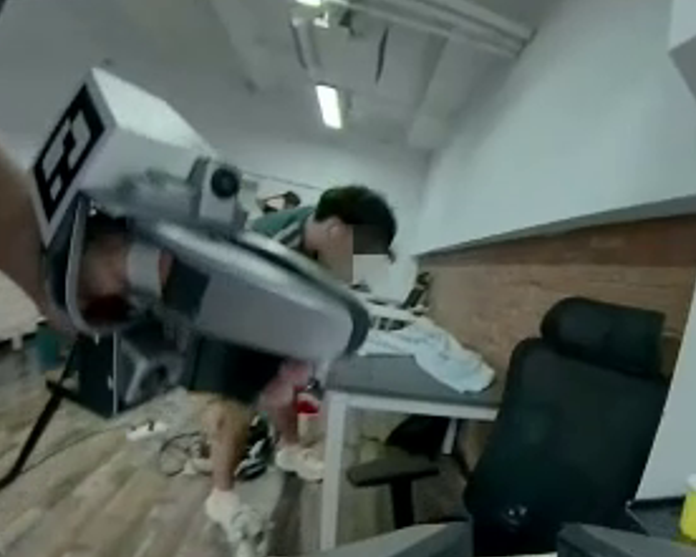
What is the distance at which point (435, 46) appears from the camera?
3.199m

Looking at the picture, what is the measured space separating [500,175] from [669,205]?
4.619ft

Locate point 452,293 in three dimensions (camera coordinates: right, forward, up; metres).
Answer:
(0.852, 3.121, -0.115)

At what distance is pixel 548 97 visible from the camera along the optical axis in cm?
155.2

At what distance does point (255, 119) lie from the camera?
5.673 metres

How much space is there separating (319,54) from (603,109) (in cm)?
289.8

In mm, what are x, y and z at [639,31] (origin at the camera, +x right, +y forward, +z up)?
(825, 894, 859)

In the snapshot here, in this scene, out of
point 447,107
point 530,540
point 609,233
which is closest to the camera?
point 530,540

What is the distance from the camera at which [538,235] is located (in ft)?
5.363

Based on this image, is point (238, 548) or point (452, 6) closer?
point (238, 548)

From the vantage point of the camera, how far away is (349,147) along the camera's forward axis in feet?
18.268

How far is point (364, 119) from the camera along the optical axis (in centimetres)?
528.3

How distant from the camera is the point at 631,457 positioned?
0.573 m

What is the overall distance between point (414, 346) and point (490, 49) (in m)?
2.000

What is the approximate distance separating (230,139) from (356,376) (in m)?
5.282

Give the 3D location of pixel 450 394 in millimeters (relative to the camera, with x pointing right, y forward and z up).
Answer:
(315, 1178, -377)

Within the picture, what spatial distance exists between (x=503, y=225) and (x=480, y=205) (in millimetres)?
528

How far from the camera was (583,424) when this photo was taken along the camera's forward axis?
706mm

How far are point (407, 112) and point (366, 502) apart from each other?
437.4 cm

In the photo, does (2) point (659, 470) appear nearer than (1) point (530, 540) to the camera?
Yes

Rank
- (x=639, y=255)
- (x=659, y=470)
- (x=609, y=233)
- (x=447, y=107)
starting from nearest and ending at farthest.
(x=659, y=470) < (x=639, y=255) < (x=609, y=233) < (x=447, y=107)

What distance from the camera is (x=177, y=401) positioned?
248.9 centimetres

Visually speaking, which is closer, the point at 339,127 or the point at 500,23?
the point at 500,23
